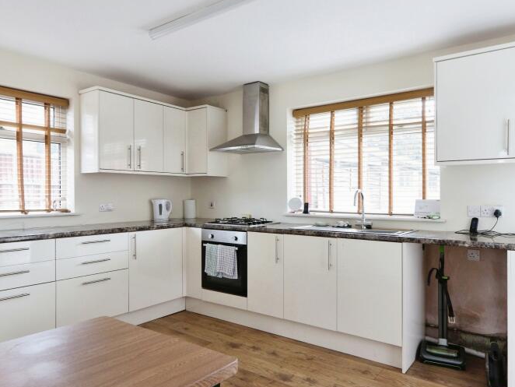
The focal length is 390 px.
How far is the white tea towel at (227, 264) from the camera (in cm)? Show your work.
Edge pixels: (227, 245), (227, 278)
Physical size ≈ 31.5 cm
Size in pixels = 278 - 245 = 33 px
Depth = focal length × physical size / size in pixels = 390 × 31.5 / 33 = 372.3 cm
